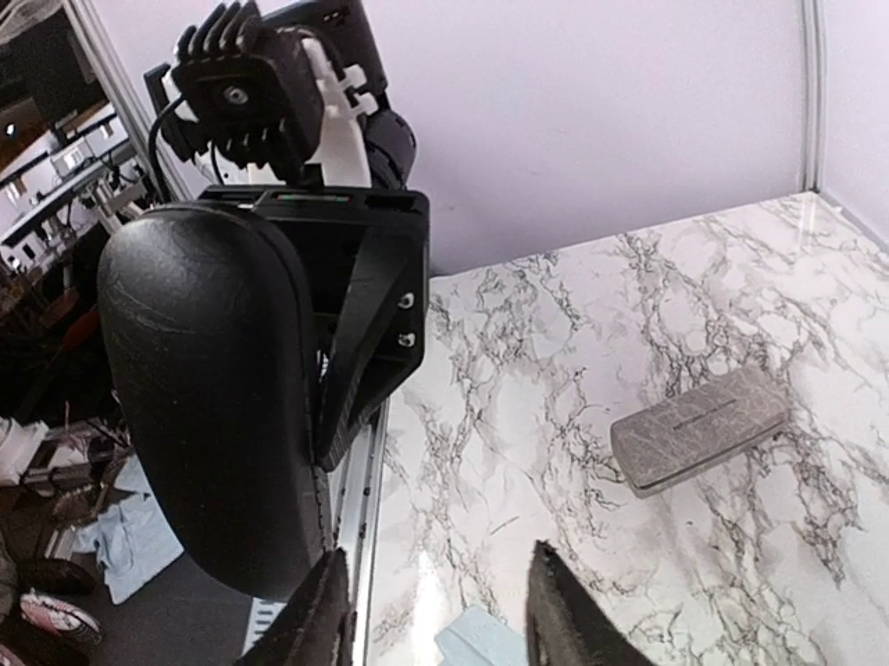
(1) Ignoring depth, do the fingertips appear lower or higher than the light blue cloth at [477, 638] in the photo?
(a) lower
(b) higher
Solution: b
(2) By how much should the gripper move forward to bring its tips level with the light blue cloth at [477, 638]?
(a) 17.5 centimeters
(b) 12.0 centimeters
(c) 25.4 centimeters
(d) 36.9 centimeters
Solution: b
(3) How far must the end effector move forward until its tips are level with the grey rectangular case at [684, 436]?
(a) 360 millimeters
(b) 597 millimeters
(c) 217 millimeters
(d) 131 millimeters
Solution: c
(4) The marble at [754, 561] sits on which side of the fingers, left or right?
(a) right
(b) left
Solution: a
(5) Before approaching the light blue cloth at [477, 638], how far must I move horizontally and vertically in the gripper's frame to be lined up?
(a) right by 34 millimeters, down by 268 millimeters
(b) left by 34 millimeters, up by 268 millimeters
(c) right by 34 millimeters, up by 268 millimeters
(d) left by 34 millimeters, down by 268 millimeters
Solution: a
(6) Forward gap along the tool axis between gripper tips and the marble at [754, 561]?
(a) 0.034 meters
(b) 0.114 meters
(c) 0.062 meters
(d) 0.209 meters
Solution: b
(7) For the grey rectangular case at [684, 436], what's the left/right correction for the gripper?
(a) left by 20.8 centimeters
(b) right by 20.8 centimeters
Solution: b
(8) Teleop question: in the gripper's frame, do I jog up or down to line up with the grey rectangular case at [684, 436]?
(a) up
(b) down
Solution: b
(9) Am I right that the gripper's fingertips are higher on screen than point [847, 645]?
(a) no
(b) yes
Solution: b
